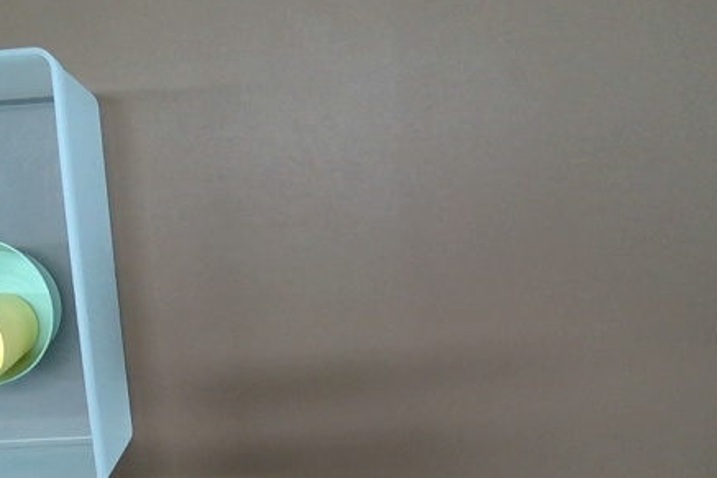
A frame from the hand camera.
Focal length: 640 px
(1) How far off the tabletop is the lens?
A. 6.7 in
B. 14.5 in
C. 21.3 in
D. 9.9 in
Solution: C.
